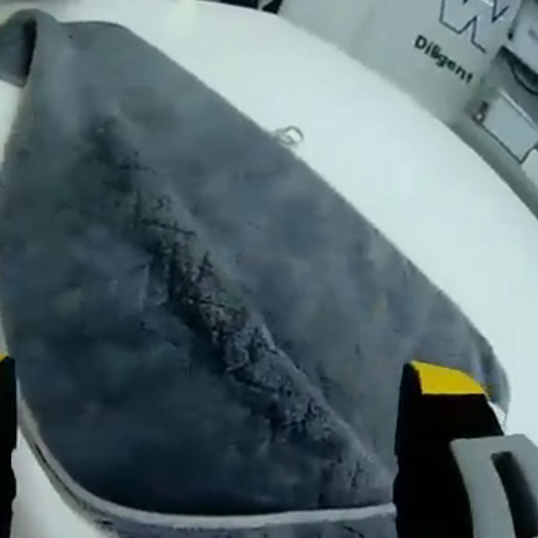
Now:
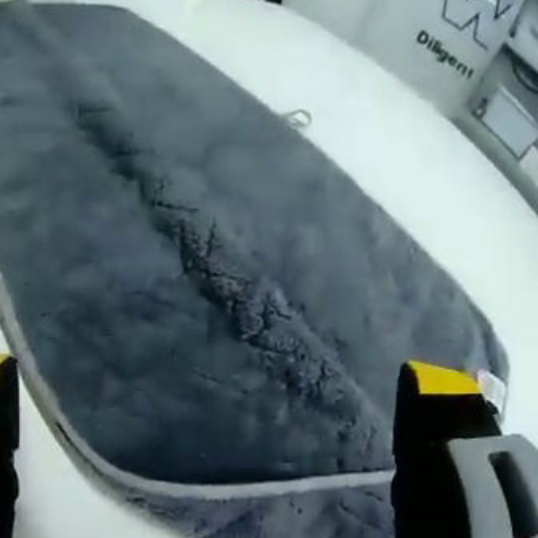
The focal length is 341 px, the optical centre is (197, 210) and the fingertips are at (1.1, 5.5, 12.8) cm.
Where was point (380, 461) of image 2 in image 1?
[365, 498]
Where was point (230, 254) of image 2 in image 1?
[221, 281]
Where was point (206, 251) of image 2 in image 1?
[197, 276]
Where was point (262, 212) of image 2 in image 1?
[252, 237]
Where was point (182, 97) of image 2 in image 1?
[175, 114]
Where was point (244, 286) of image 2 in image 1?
[233, 316]
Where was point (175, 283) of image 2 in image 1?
[161, 310]
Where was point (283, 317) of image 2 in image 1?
[270, 351]
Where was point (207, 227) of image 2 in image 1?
[202, 251]
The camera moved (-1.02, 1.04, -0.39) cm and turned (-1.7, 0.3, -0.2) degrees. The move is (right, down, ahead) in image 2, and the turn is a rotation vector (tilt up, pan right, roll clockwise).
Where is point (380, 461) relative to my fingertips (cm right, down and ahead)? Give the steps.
Same point in image 1: (365, 498)
Lens distortion: significant, but it mostly cancels in the depth
Without the rotation = (365, 498) rotated by (1.7, -0.3, 0.2) degrees = (358, 481)
Shift in x = 358 − 380 = -22 px
Pixels from centre = 358 − 197 = 161 px
Depth = (focal length × move right − pixels from centre × move ahead) / shift = (341 × (-1.02) − 161 × (-0.39)) / (-22) = (-347.82 − (-62.79)) / (-22) = -285.03 / (-22) = 13.0 cm
Right of the camera ≈ 10.2 cm
Down from the camera ≈ 14.0 cm
Offset = (right, down, depth) − fingertips = (10.2, 14.0, 13.0) − (1.1, 5.5, 12.8) = (9.1, 8.5, 0.2) cm
If I closed now, would that point be between the fingertips? no
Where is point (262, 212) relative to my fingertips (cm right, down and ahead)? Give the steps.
Same point in image 1: (252, 237)
Lens distortion: small
Without the rotation = (252, 237) rotated by (1.7, -0.3, 0.2) degrees = (250, 227)
Shift in y = 227 − 212 = 15 px
Pixels from centre = 227 − 210 = 17 px
Depth = (focal length × move down − pixels from centre × move ahead) / shift = (341 × 1.04 − 17 × (-0.39)) / 15 = (354.64 − (-6.63)) / 15 = 361.27 / 15 = 24.1 cm
Right of the camera = (x − centre x) × depth / focal length = (262 − 197) × 24.1 / 341 = 4.6 cm
Down from the camera = (y − centre y) × depth / focal length = (212 − 210) × 24.1 / 341 = 0.1 cm
Offset = (right, down, depth) − fingertips = (4.6, 0.1, 24.1) − (1.1, 5.5, 12.8) = (3.5, -5.4, 11.3) cm
If I closed now, would that point be between the fingertips? no
